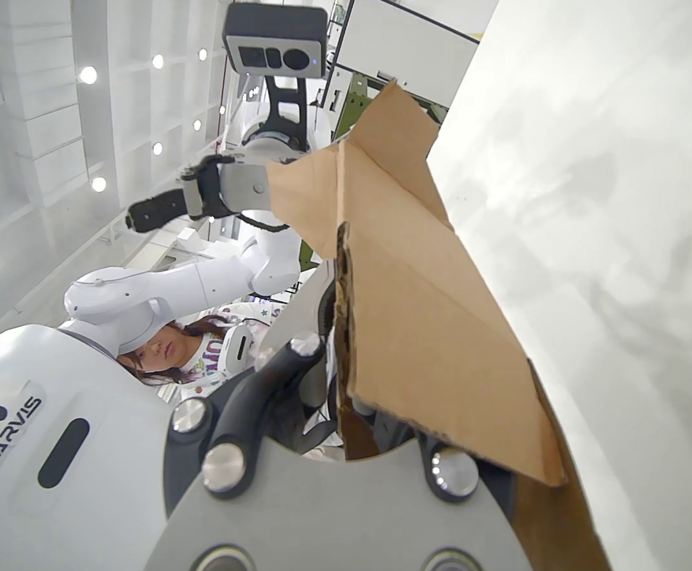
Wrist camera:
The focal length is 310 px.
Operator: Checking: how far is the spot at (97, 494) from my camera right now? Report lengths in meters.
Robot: Roughly 0.324 m.
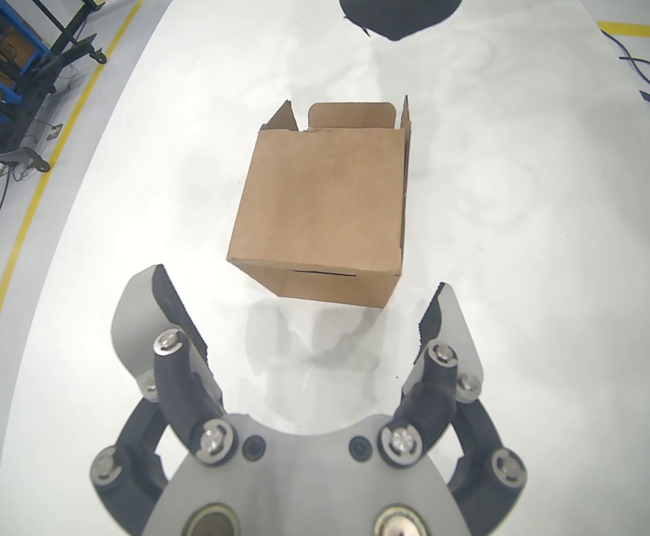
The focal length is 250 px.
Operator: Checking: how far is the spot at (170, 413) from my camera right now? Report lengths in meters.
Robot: Roughly 0.062 m.
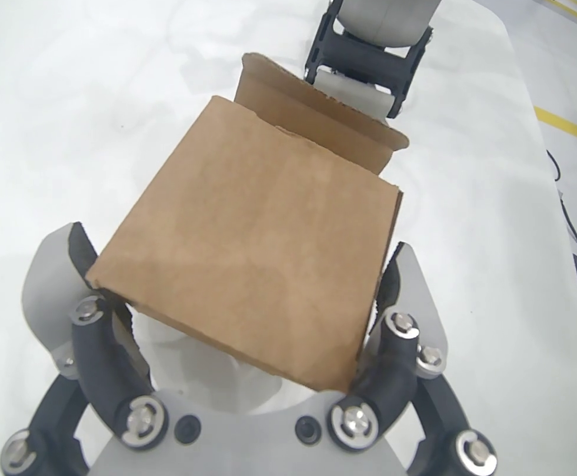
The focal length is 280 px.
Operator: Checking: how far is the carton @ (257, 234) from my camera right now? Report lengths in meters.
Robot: Roughly 0.102 m.
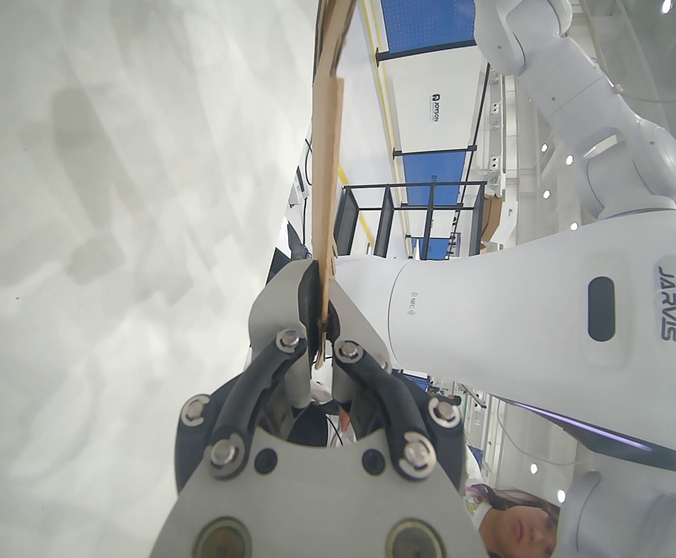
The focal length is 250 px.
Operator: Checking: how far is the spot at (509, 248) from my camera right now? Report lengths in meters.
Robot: Roughly 0.374 m.
